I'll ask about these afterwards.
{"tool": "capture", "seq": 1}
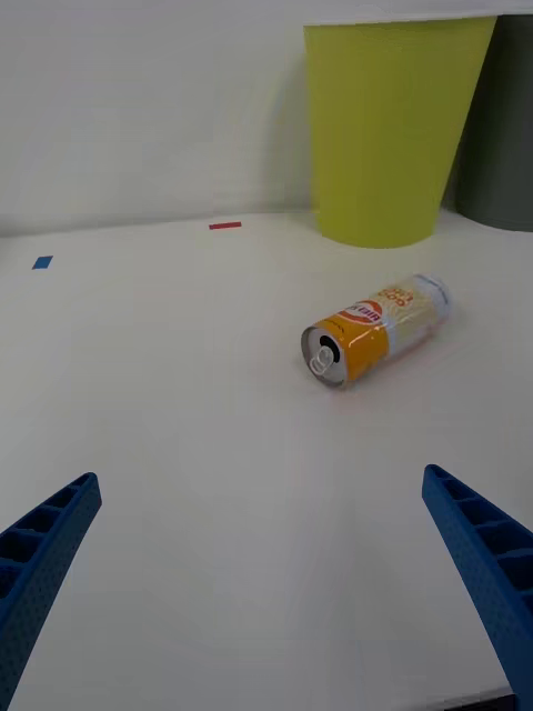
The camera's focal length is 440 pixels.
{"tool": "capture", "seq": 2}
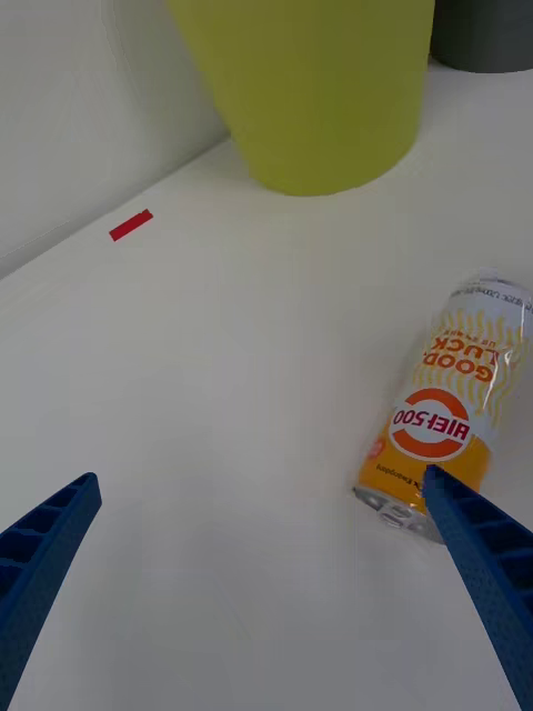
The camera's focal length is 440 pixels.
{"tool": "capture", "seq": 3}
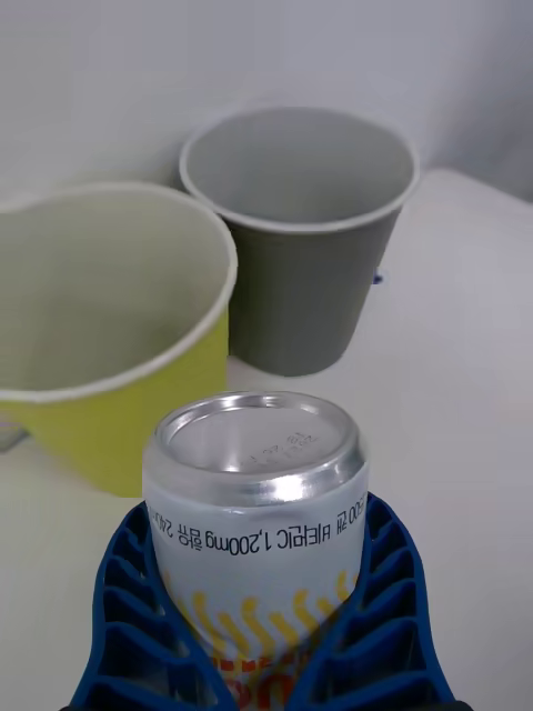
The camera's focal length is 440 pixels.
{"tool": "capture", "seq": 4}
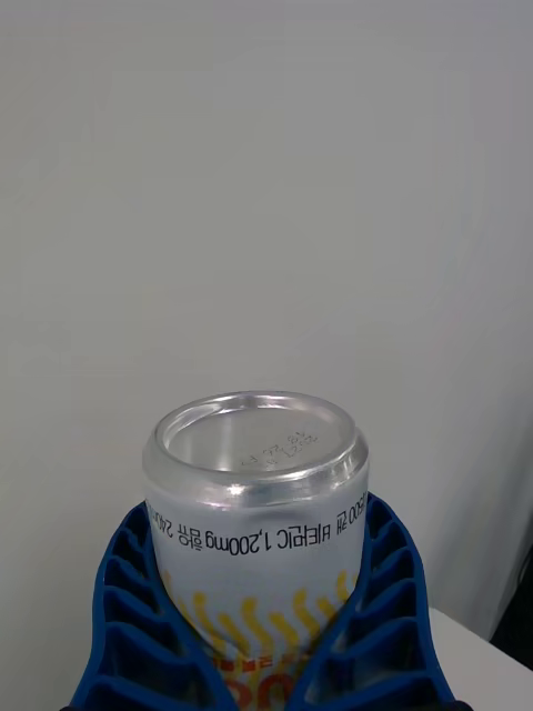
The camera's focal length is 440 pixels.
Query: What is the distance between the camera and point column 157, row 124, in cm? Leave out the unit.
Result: 17.6
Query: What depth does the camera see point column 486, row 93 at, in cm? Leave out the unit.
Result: 31.1
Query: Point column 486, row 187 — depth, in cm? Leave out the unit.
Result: 34.6
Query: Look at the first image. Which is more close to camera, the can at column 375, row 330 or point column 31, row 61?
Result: can at column 375, row 330
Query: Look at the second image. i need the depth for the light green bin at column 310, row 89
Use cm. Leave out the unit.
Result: 28.4
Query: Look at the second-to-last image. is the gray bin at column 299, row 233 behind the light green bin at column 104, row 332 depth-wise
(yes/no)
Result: no
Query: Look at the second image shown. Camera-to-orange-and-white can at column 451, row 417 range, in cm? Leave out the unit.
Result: 20.1
